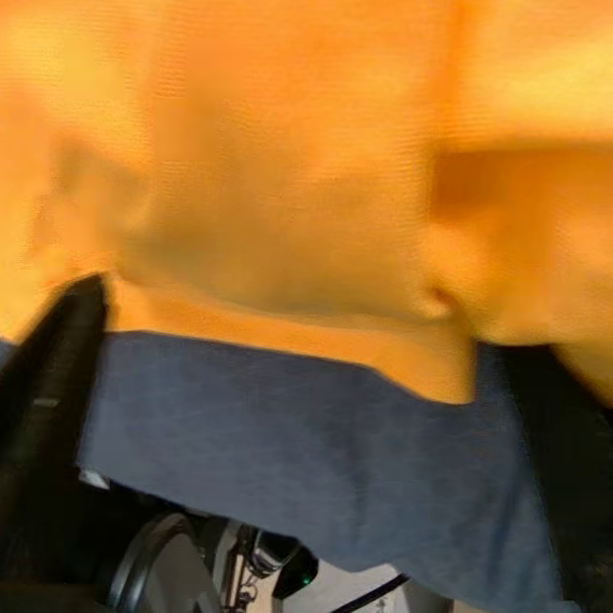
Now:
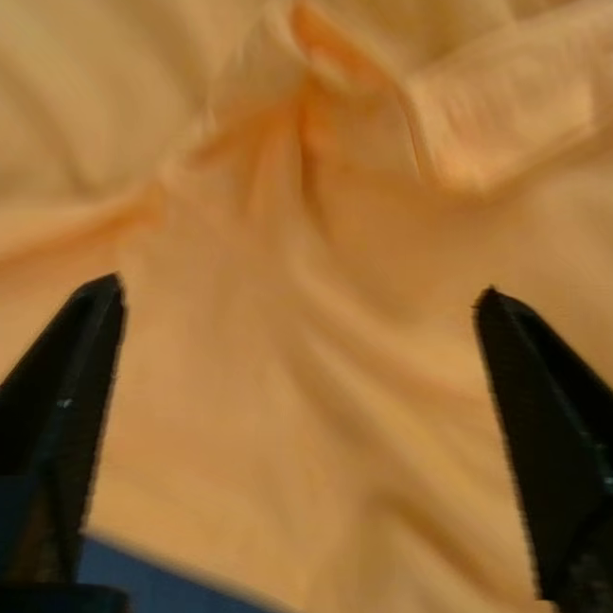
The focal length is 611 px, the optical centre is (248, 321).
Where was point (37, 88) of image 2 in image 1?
out of view
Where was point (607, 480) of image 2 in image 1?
on the gripper
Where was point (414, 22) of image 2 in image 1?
out of view
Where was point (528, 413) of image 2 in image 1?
on the gripper
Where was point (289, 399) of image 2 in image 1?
out of view
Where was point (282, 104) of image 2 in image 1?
out of view
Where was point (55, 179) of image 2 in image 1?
out of view
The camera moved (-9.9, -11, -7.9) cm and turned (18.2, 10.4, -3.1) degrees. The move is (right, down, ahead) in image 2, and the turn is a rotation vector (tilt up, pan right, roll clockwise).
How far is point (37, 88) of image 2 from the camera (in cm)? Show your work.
In image 1: out of view, so can't triangulate
Depth ≈ 18.9 cm
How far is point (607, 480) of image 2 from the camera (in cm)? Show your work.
In image 1: it moves with the camera, so can't triangulate
Depth ≈ 8.0 cm
